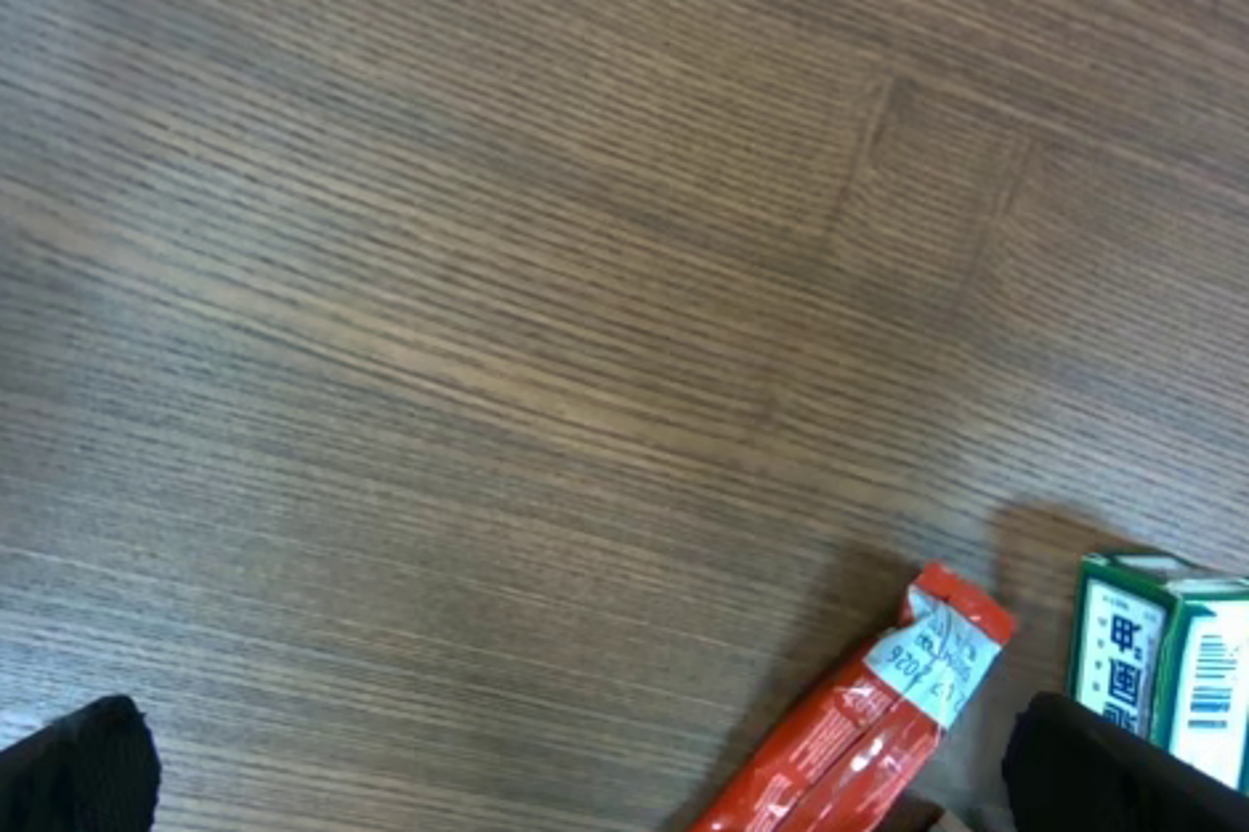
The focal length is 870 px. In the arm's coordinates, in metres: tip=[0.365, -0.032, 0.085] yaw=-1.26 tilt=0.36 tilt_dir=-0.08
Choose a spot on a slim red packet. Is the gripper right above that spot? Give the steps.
Slim red packet: at (806, 798)
Spot straight below the gripper: (519, 536)
Error right in the image ≈ 0.066 m
Error up in the image ≈ -0.060 m
Image right, in the arm's axes = (cos(yaw), sin(yaw)) = (cos(-1.26), sin(-1.26)) = (0.306, -0.952)
Image up, in the arm's axes = (-sin(yaw), cos(yaw)) = (0.952, 0.306)
Move = error right · image right + error up · image up = 0.066 · (0.306, -0.952) + (-0.060) · (0.952, 0.306) = (-0.037, -0.081) m
Goal = tip + move = (0.365, -0.032) + (-0.037, -0.081) = (0.328, -0.113) m
Distance to move = √((-0.037)² + (-0.081)²) = 0.089 m
Lined up (within 0.02 m)? 0.089 ≥ 0.02, so no
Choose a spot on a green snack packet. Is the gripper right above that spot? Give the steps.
Green snack packet: at (1173, 618)
Spot straight below the gripper: (519, 536)
Error right in the image ≈ 0.140 m
Error up in the image ≈ -0.015 m
Image right, in the arm's axes = (cos(yaw), sin(yaw)) = (cos(-1.26), sin(-1.26)) = (0.306, -0.952)
Image up, in the arm's axes = (-sin(yaw), cos(yaw)) = (0.952, 0.306)
Move = error right · image right + error up · image up = 0.140 · (0.306, -0.952) + (-0.015) · (0.952, 0.306) = (0.029, -0.138) m
Goal = tip + move = (0.365, -0.032) + (0.029, -0.138) = (0.394, -0.170) m
Distance to move = √(0.029² + (-0.138)²) = 0.141 m
Lined up (within 0.02 m)? 0.141 ≥ 0.02, so no
